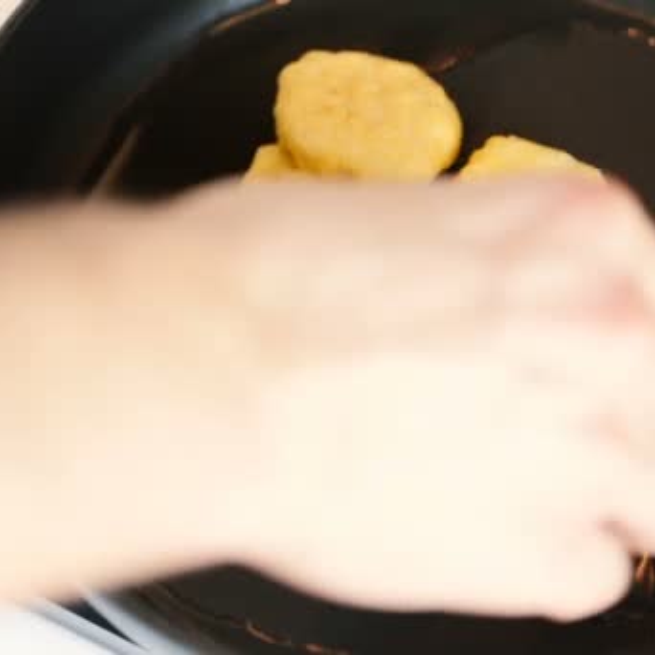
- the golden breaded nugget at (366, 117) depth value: 49.5 centimetres.
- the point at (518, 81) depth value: 51.2 centimetres.
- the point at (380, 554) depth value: 34.5 centimetres.
